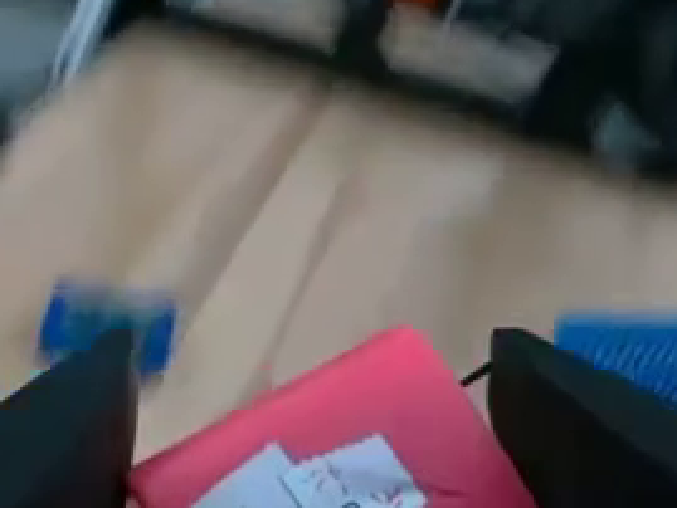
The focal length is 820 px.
How much more remote from the camera is point (109, 86) than point (376, 489)?

50.8 centimeters

Tell me the distance from the viewpoint to point (408, 496).

8.5 centimeters

what depth is point (431, 486) at

8.6 centimeters

does point (132, 101) exceed 80 centimeters in distance from the camera
(Y/N)

N

Please tell me the depth of point (13, 104) as seen from the camera.

54.3 centimeters

What is the Euclidean distance between point (376, 489) and point (431, 486)?

0.6 centimeters

